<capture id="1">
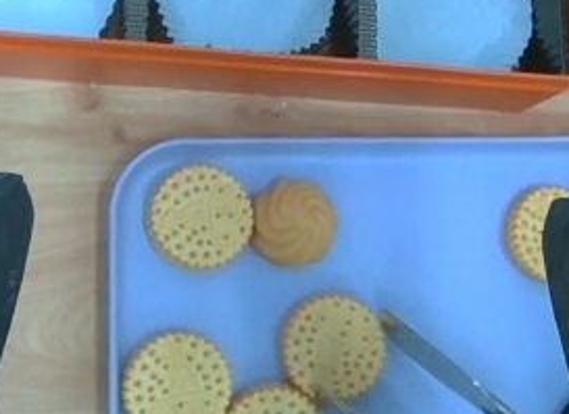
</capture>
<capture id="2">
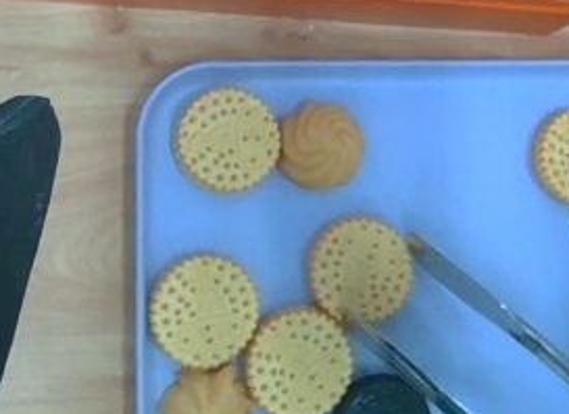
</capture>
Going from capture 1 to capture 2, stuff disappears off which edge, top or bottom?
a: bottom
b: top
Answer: b
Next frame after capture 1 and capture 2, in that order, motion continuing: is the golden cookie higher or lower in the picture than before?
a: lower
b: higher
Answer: b
